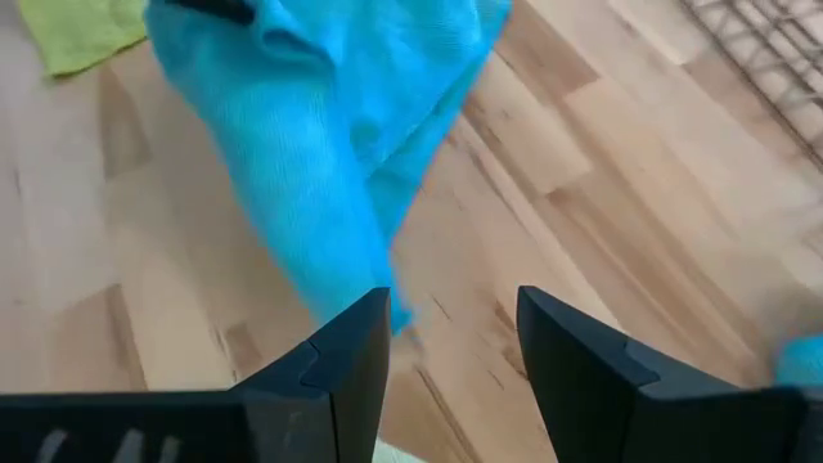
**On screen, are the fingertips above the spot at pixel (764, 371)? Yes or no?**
Yes.

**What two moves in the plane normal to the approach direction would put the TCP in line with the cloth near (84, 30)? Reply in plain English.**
Along its own axes, the gripper should go toward the cloth near (84, 30) by 25.8 cm left and 8.8 cm up.

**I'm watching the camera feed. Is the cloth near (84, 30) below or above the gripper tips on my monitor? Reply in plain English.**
The cloth near (84, 30) appears above the gripper tips in the image.

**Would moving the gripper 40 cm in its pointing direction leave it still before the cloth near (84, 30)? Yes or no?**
No

